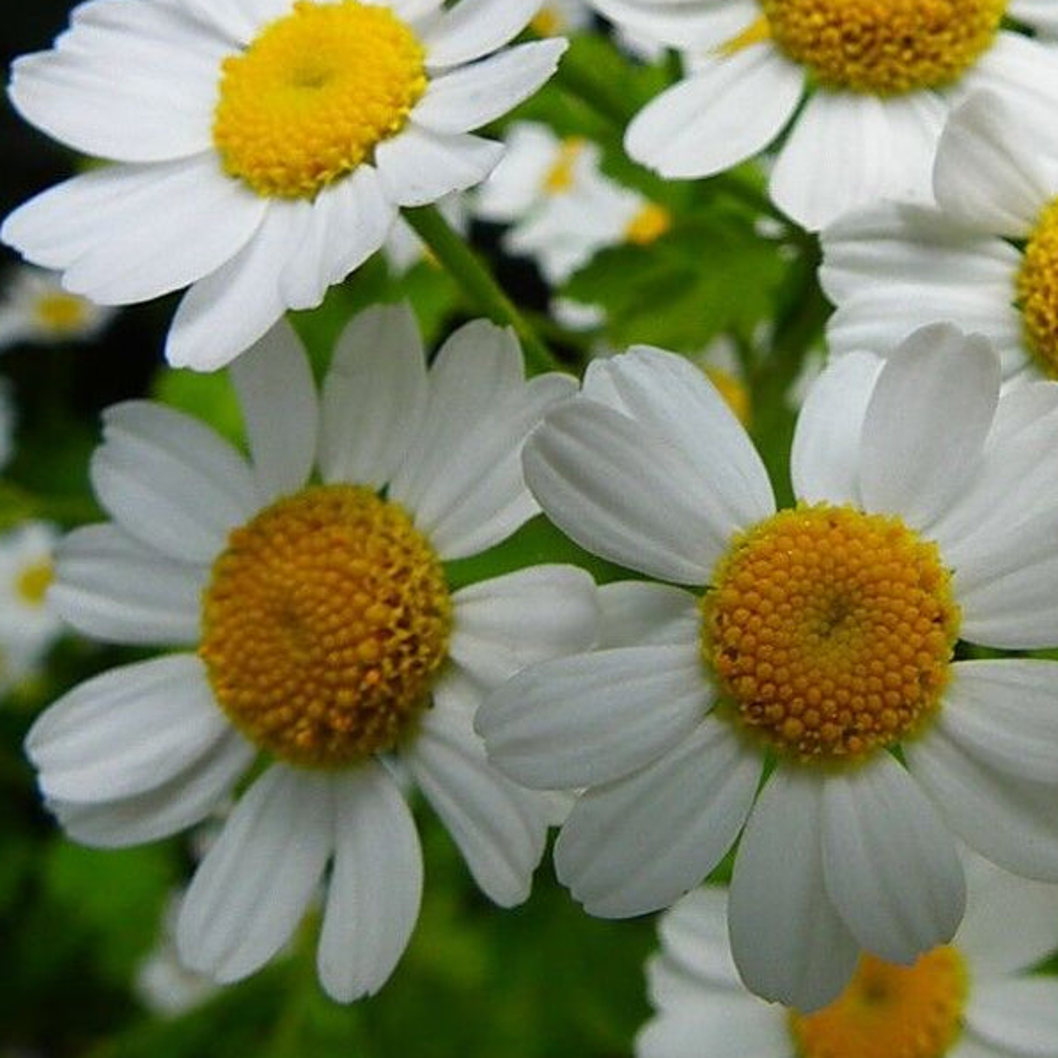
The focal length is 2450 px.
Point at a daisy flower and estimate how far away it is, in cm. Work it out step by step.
Pixel: (830, 656)
Edges: (626, 917), (1039, 388)
Size in the image = √((1039 - 626)² + (917 - 388)²) = 671 px
True size ≈ 1.9 cm
Distance = focal length × true size / size in the image = 2450 × 1.9 / 671 = 6.9 cm
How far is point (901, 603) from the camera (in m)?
0.069
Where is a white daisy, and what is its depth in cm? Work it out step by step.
Pixel: (342, 637)
Edges: (234, 977), (387, 309)
Size in the image = √((387 - 234)² + (977 - 309)²) = 685 px
True size ≈ 2.1 cm
Distance = focal length × true size / size in the image = 2450 × 2.1 / 685 = 7.5 cm
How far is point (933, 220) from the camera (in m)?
0.075
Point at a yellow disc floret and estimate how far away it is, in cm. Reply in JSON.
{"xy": [325, 628], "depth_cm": 7.2}
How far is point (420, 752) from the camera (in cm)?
7.4
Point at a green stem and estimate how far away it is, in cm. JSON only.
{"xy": [477, 284], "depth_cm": 7.6}
